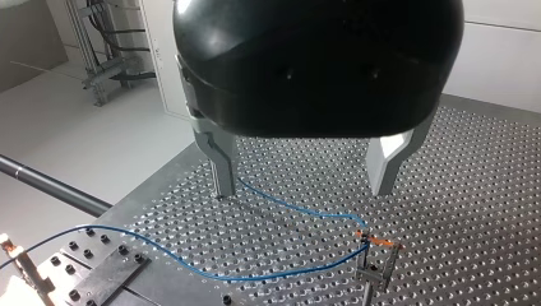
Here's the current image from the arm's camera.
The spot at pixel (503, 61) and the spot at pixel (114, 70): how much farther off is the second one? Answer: around 107.5 centimetres
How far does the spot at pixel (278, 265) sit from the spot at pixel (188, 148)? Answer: around 32.2 centimetres
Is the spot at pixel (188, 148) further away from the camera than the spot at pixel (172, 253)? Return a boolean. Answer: true
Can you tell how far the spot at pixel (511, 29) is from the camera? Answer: around 113.2 centimetres
